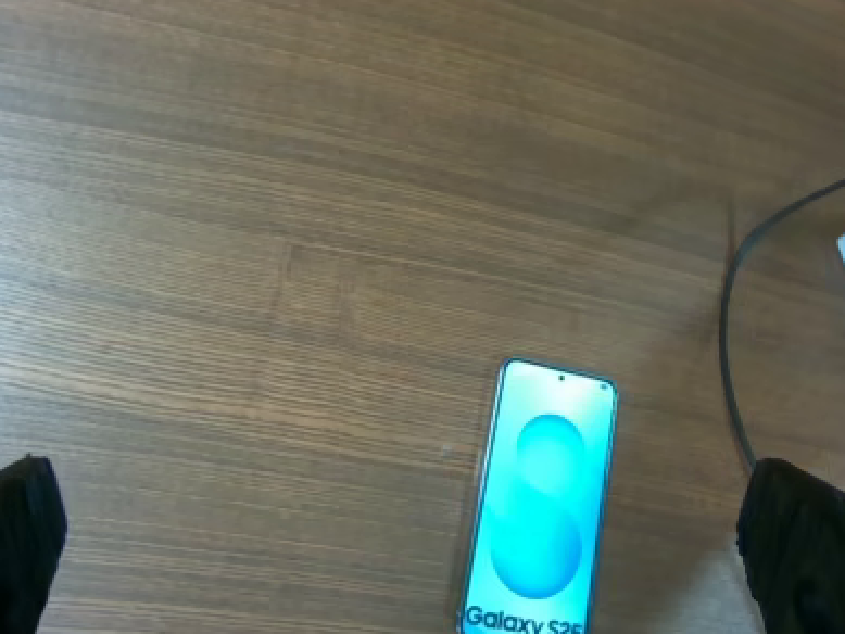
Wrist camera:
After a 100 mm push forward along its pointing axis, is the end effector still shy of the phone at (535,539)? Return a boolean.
true
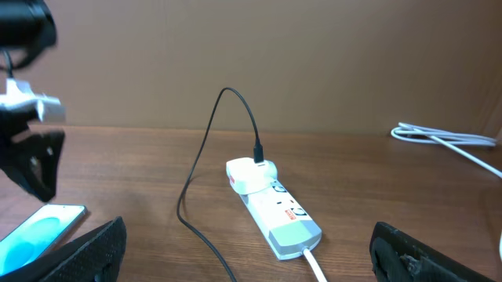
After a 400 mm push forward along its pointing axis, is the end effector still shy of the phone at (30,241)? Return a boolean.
false
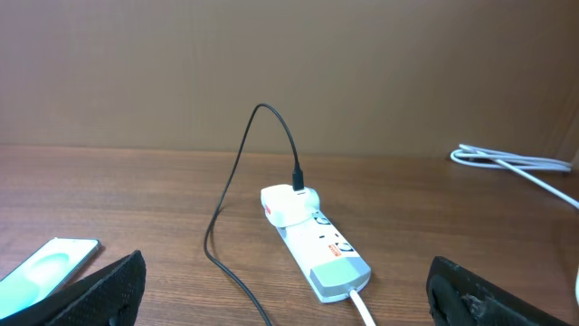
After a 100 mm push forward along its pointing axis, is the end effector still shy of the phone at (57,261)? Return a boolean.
true
